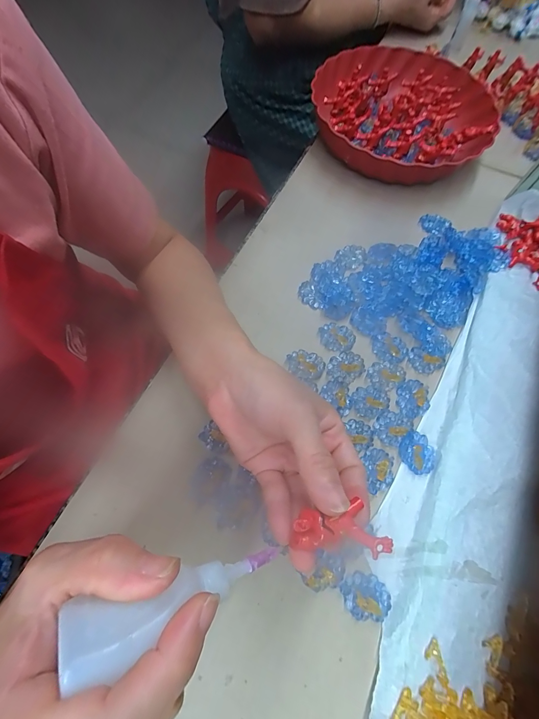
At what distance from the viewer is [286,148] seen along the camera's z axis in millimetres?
689

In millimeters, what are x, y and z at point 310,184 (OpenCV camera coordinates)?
(56, -240, 445)

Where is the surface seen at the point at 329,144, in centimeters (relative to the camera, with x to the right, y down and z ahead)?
(8.0, -28.8, 43.4)

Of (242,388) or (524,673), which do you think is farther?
(524,673)

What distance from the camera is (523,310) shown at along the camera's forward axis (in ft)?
1.127

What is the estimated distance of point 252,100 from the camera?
64.4cm

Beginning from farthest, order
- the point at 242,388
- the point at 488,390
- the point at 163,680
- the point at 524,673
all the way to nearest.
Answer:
the point at 488,390 > the point at 524,673 > the point at 242,388 > the point at 163,680

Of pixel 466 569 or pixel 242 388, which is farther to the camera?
pixel 466 569

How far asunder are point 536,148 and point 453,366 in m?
0.376

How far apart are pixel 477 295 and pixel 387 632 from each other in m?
0.332

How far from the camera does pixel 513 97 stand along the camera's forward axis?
0.464 metres

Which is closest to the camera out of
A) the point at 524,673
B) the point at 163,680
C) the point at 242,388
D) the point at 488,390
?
the point at 163,680

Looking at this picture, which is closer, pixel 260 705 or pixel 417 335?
pixel 260 705

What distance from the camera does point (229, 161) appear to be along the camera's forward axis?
0.804m

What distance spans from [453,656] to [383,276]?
331 mm

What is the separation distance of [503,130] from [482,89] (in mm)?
84

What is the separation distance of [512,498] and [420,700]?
0.534 ft

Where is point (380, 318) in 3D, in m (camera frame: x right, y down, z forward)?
(0.118, -0.043, 0.345)

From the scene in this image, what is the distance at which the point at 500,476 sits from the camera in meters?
0.275

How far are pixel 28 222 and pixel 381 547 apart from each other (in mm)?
265

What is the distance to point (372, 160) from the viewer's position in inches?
15.40

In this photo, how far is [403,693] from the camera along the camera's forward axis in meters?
0.225

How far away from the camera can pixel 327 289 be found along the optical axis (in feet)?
1.144
